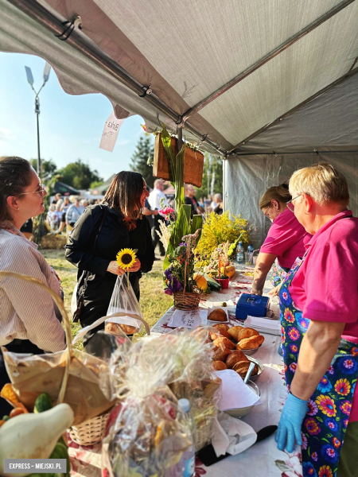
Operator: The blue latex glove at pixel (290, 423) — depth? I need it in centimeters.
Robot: about 133.4 cm
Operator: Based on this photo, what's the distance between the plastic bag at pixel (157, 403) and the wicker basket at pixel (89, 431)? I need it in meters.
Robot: about 0.285 m
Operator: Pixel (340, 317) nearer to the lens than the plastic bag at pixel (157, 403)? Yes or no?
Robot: no
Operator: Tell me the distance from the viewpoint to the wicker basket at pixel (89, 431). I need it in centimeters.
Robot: about 114.3 cm
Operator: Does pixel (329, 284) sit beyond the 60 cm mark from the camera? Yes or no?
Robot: yes
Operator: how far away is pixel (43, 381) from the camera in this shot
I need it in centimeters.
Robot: about 100.6 cm
